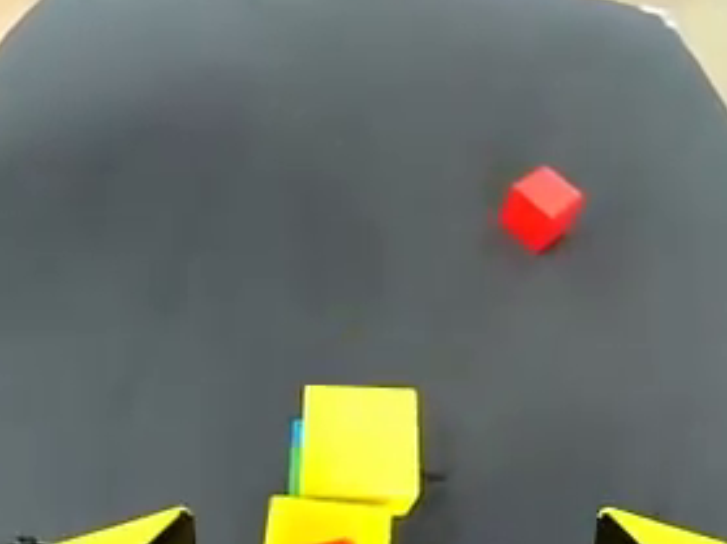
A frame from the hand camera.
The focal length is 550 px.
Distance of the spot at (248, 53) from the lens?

Roughly 0.383 m

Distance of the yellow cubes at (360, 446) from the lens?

Roughly 0.133 m

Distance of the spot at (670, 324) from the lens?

Roughly 0.260 m

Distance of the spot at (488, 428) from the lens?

Roughly 0.225 m

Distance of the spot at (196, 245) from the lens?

Roughly 0.277 m

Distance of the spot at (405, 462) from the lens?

Roughly 0.132 m

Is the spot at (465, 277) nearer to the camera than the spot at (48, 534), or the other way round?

The spot at (48, 534)

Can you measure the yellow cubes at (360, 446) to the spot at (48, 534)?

Roughly 0.160 m

